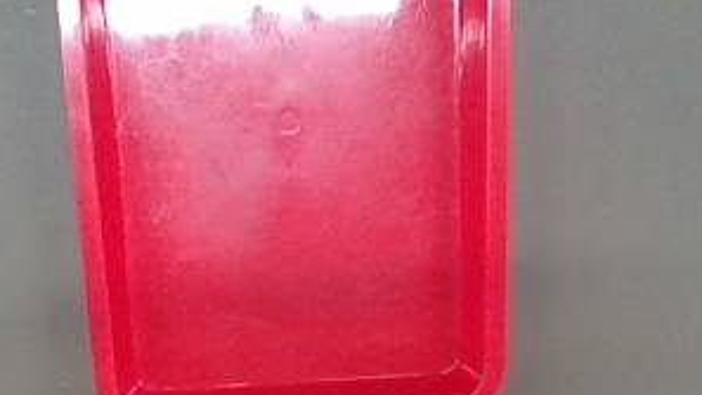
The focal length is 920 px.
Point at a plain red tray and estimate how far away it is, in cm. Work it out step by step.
Position in the image: (284, 43)
Endpoints: (73, 163), (508, 139)
Span in the image = sqrt((508 - 73)**2 + (163 - 139)**2) = 436 px
Real span ~ 26.4 cm
Depth = focal length * real span / span in the image = 920 * 26.4 / 436 = 55.7 cm
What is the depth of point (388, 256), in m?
0.598
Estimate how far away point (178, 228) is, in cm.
58.7
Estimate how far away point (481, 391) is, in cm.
59.4
